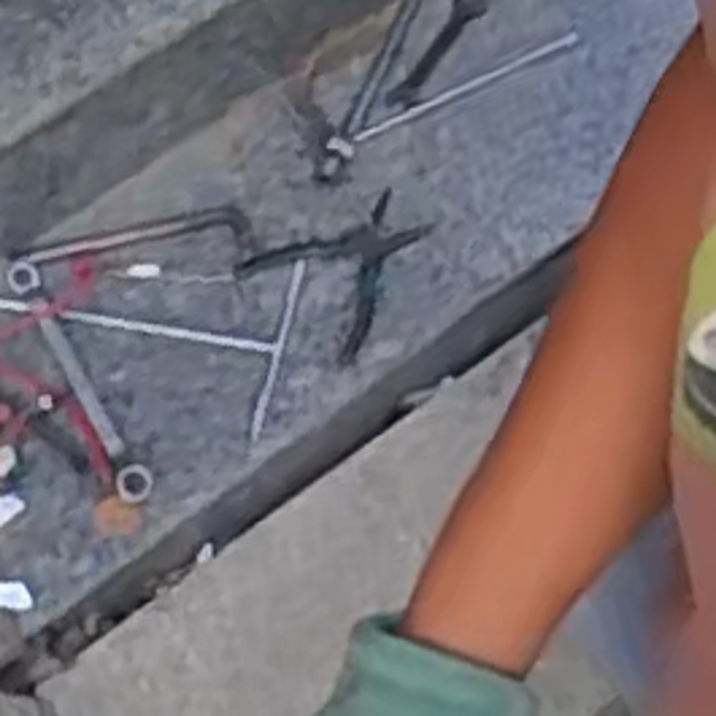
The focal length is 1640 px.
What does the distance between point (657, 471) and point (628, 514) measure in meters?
0.016

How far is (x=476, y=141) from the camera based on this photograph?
4.897 ft

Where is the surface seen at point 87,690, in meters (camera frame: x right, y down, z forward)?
(-0.218, 0.268, 1.340)

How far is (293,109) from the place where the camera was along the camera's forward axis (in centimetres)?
149.2

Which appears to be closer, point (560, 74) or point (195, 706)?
point (195, 706)

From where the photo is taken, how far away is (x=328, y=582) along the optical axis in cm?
139.7

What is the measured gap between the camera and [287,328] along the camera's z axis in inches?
56.56

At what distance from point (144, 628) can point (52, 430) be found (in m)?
0.186

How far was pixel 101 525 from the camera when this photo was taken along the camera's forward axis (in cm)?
137.4

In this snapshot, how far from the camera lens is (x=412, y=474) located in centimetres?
142.1

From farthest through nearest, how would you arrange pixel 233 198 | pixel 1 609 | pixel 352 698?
pixel 233 198
pixel 1 609
pixel 352 698

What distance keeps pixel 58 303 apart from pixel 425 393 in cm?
33.4

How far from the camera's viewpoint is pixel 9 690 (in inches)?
52.19

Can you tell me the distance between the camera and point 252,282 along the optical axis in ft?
4.758

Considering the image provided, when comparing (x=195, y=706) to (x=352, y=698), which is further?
(x=195, y=706)

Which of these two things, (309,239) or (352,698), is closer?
(352,698)

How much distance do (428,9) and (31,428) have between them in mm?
531

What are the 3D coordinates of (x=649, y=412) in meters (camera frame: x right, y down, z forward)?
(0.088, 0.016, 0.496)

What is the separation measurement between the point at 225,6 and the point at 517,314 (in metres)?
0.367

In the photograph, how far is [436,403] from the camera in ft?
4.695

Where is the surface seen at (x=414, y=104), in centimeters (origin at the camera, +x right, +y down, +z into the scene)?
(5.2, -23.4, 150.3)

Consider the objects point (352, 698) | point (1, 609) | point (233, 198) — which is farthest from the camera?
point (233, 198)

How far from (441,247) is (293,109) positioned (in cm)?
19.0
